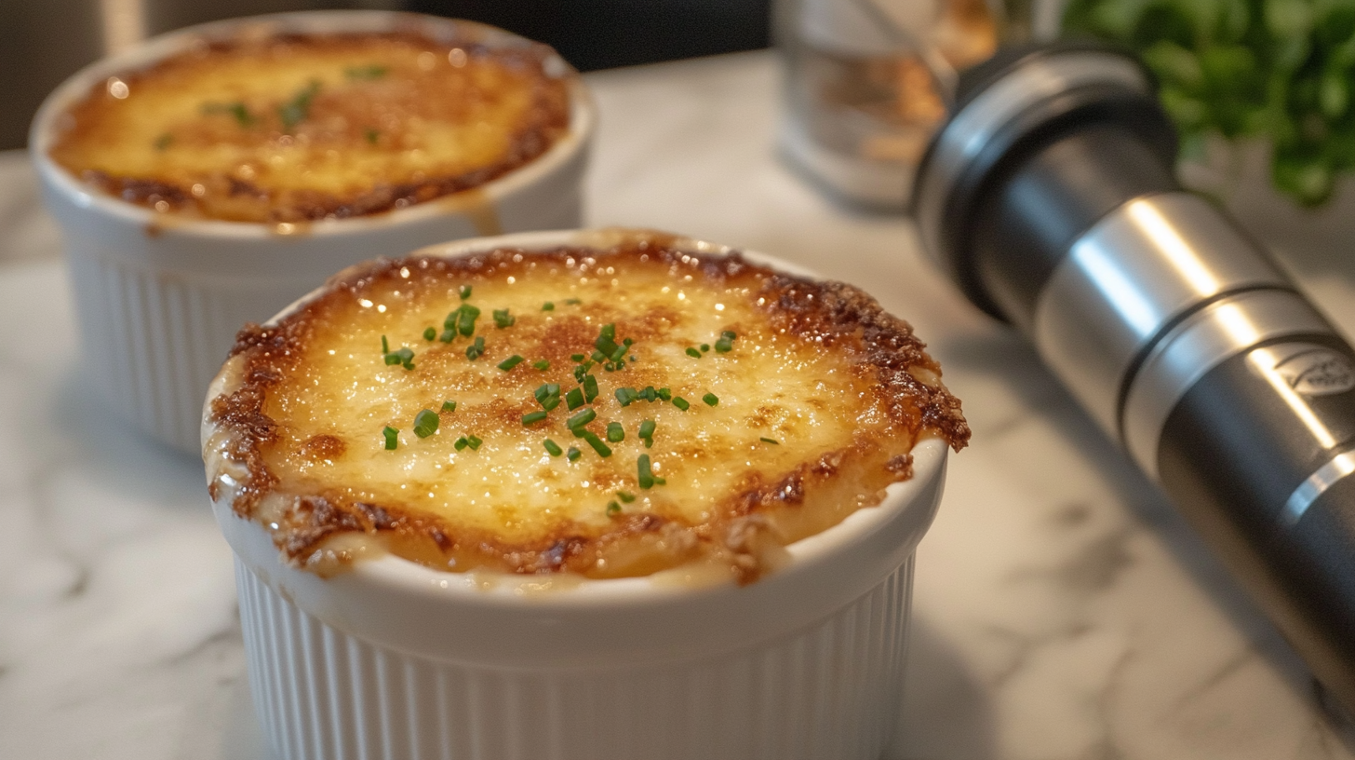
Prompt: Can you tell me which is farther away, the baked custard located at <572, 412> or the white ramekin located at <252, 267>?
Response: The white ramekin.

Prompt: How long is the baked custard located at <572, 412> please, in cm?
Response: 9.9 cm.

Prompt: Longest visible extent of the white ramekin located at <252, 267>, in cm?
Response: 8.7 cm.

